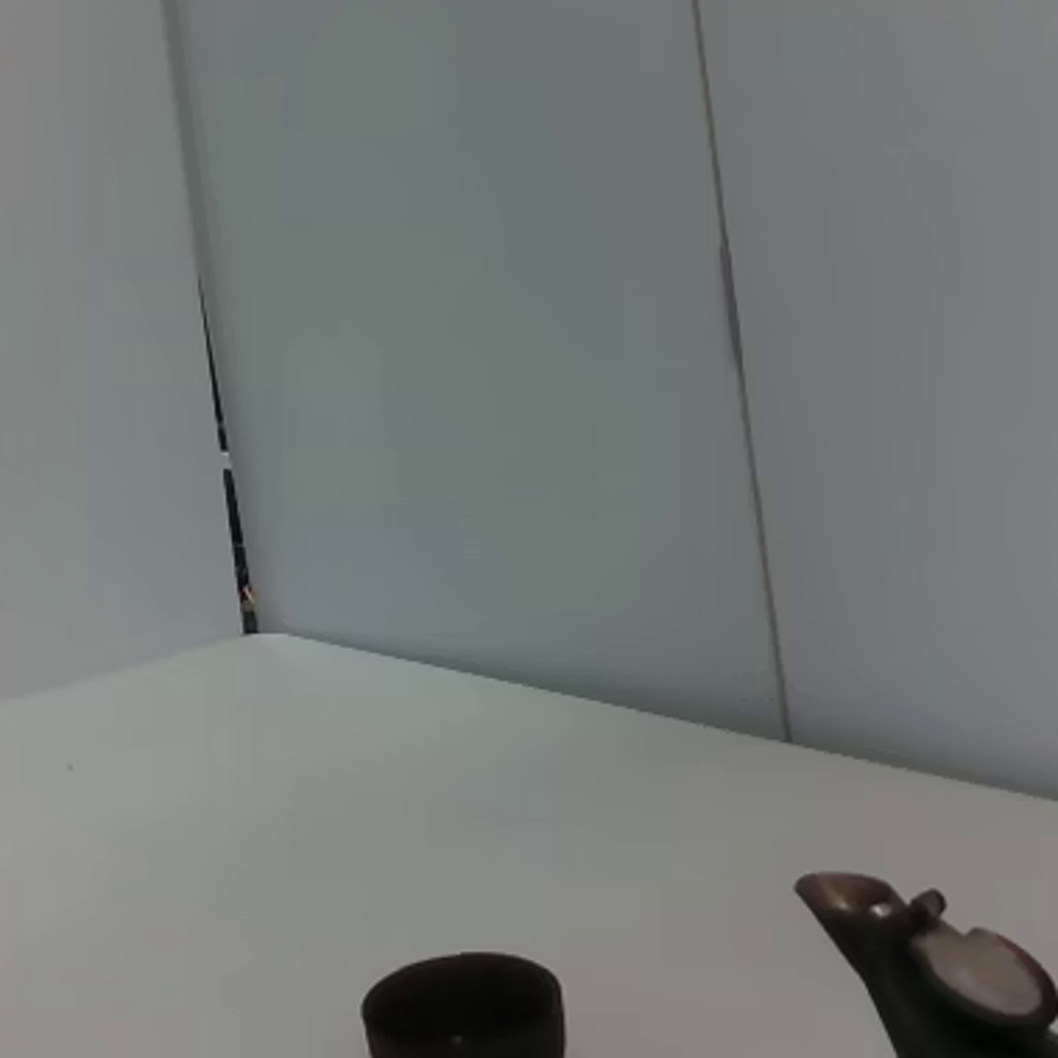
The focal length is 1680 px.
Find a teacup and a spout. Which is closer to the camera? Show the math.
Teacup: pixel (464, 1011), depth ~ 45.2 cm
Spout: pixel (866, 933), depth ~ 30.3 cm
Compare the depths: 30.3 < 45.2
Closer to the camera: spout
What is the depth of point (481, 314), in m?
0.796
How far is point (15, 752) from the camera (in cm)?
82.0
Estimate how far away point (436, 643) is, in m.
0.874
